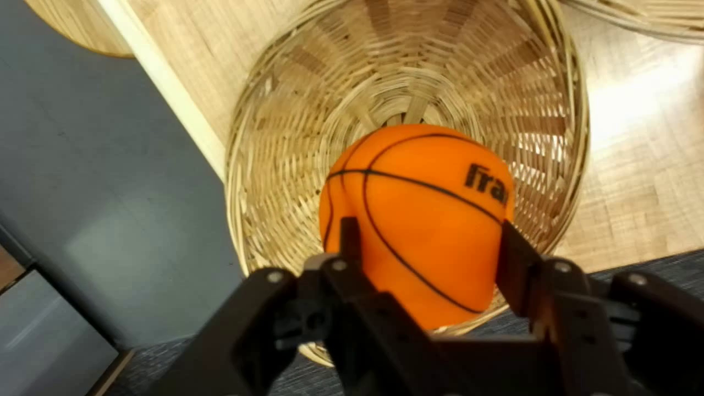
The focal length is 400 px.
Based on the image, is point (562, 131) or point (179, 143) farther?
point (179, 143)

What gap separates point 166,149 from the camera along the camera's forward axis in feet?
5.00

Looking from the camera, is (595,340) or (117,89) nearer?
(595,340)

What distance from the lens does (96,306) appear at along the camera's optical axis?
2116 mm

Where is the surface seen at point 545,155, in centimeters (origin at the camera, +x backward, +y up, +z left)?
(-19.9, 2.1, -9.5)

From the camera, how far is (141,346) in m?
2.23

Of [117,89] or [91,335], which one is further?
[91,335]

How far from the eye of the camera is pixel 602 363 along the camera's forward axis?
0.08 meters

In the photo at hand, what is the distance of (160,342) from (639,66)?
247.1cm

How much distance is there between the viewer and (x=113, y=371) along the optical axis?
2266mm

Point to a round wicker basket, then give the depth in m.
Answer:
(396, 44), 0.206 m

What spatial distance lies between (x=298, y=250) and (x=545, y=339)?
18.1 cm

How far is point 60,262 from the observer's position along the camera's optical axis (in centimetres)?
198.2

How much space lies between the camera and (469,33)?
193 mm

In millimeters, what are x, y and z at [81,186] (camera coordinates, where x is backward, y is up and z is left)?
(-1710, 51, 1148)

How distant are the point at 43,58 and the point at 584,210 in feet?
5.88

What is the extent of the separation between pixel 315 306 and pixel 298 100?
137 mm

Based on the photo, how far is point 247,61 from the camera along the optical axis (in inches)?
9.49
